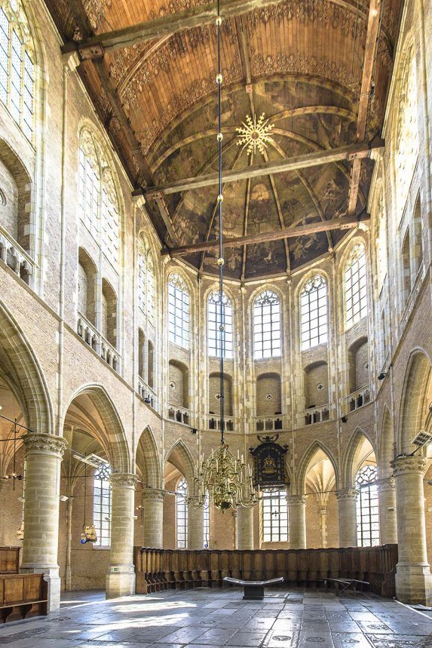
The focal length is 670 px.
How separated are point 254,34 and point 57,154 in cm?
1173

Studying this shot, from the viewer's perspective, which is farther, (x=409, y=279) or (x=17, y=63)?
(x=409, y=279)

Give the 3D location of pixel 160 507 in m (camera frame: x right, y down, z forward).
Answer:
(-2.48, 8.23, 30.31)

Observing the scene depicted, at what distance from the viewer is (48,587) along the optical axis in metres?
16.9

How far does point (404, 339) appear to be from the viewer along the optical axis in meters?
20.6

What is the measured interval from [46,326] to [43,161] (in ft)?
15.6

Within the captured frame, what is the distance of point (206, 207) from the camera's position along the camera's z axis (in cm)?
3622

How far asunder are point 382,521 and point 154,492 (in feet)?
32.3

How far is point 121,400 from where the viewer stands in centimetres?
2496

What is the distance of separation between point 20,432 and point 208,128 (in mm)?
16136

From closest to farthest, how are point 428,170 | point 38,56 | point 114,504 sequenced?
point 428,170 < point 38,56 < point 114,504

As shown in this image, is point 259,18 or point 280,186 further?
point 280,186

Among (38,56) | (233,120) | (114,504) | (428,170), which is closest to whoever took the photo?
(428,170)

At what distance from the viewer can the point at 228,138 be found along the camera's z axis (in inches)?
1318

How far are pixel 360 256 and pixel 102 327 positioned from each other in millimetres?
14513

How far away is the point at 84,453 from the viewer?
33534mm

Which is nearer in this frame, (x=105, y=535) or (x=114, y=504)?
(x=114, y=504)

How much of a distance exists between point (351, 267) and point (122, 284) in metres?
12.9

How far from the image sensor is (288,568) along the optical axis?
29.5m

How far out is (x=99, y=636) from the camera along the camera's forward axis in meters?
12.7

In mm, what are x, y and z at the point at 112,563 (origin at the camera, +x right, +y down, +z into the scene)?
(-3687, 8553, 24123)

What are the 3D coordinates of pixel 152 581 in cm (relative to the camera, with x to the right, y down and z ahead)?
(-247, 1003, 2632)

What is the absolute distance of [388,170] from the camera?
24713 mm
